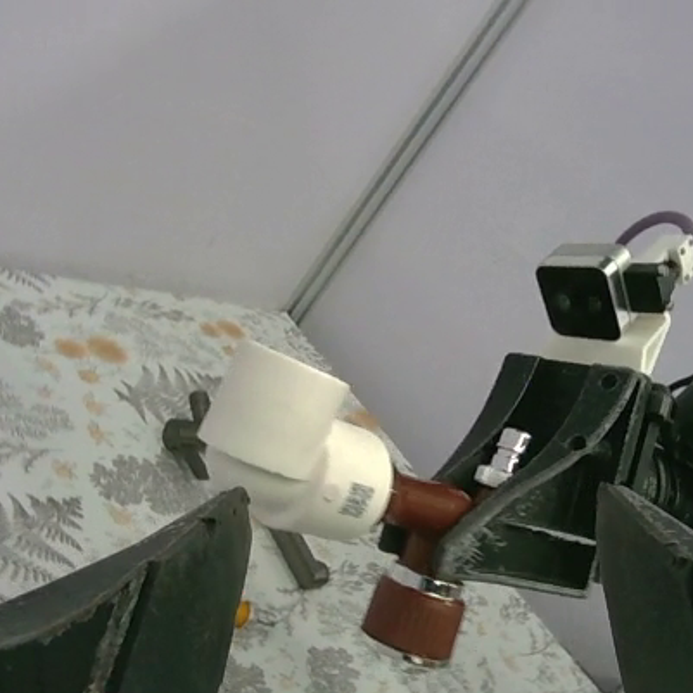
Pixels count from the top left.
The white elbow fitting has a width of 6.0 cm.
